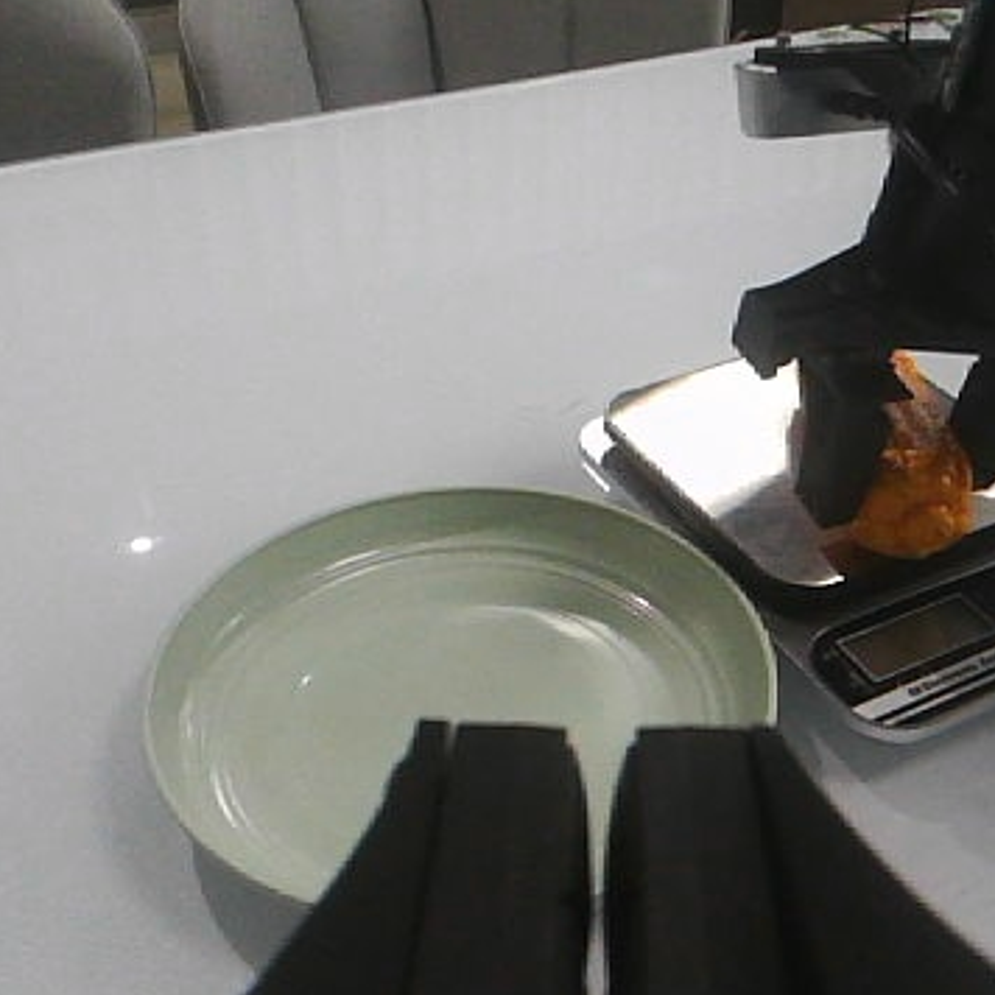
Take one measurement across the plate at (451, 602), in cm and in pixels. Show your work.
True size ≈ 19.6 cm
Edge pixels: (146, 720), (772, 654)
Size in the image = √((772 - 146)² + (720 - 654)²) = 629 px
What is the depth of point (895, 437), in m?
0.461
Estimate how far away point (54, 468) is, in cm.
57.4
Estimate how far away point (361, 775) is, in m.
0.425
